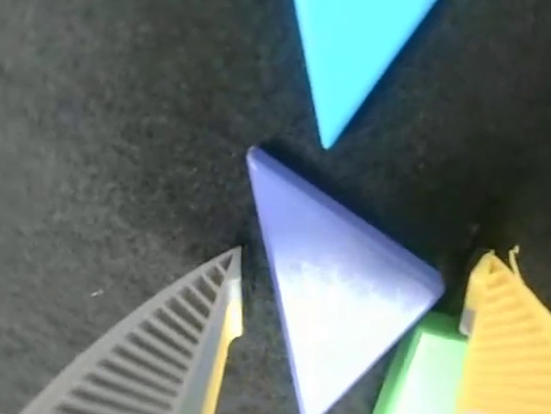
Tell me the distance from the camera to the spot at pixel column 423, row 263. In cm, please. A rough figure will do. 12
What's the camera depth reading for the spot at pixel column 305, row 122 (cm)? A rough figure will do. 11
i need the depth for the spot at pixel column 6, row 168
In cm, please. A rough figure will do. 12
